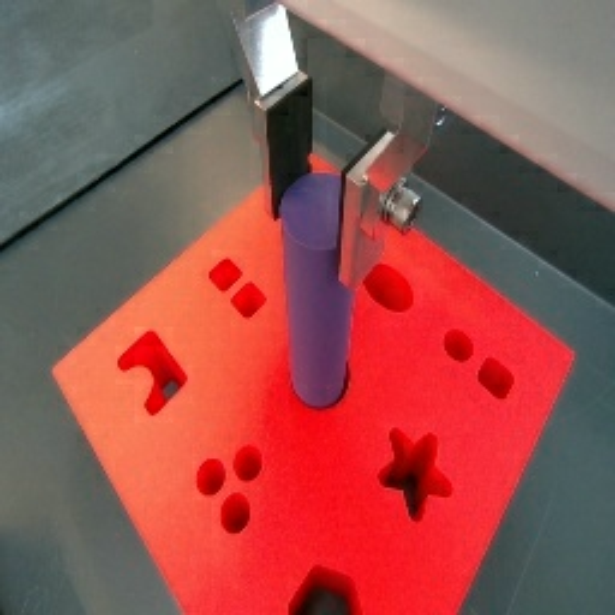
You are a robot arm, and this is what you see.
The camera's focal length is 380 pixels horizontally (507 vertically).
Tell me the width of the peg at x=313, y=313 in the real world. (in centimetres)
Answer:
Approximately 2.6 centimetres.
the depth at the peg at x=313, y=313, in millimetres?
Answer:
Its depth is about 159 millimetres.
